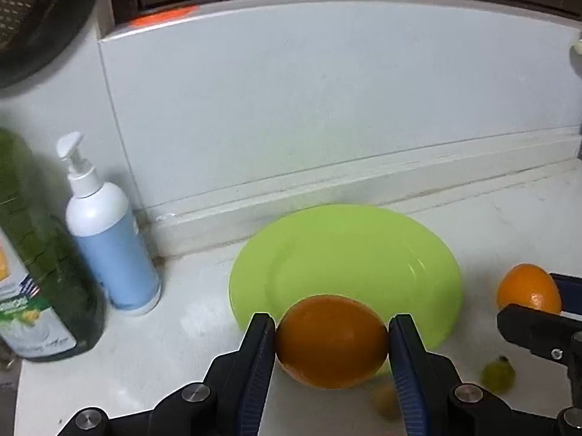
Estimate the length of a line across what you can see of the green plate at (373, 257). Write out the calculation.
True span: about 22.1 cm
Opposite edges: (235, 260), (460, 284)
Span in the image = sqrt((460 - 235)^2 + (284 - 260)^2) = 226 px
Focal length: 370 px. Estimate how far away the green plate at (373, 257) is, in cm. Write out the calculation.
Distance from the camera = focal length * true span / span in the image = 370 * 22.1 / 226 = 36.2 cm
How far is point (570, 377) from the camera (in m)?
0.102
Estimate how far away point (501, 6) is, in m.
0.410
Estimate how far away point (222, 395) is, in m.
0.079
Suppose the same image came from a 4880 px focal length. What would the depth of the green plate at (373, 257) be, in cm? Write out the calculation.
Distance from the camera = focal length * true span / span in the image = 4880 * 22.1 / 226 = 477.2 cm
